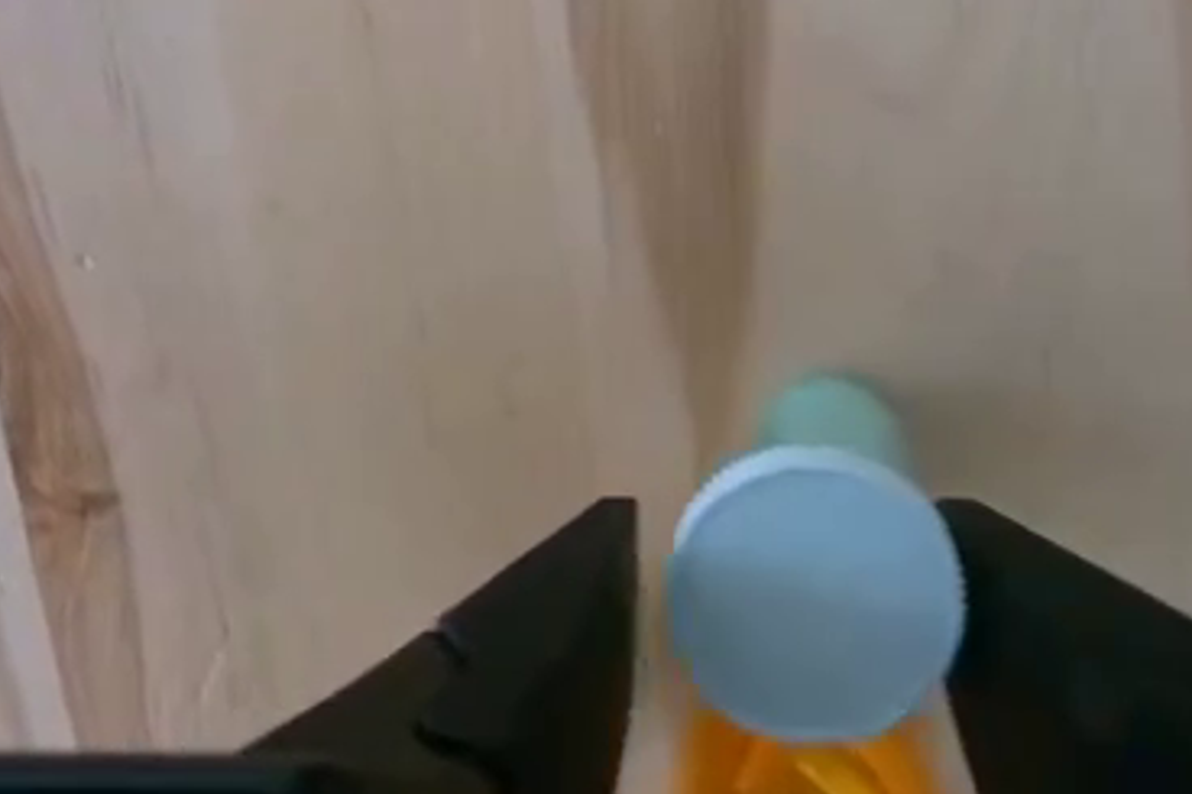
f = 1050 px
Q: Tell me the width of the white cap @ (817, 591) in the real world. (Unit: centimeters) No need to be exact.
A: 2 cm
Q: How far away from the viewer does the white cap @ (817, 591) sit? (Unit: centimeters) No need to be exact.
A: 8 cm
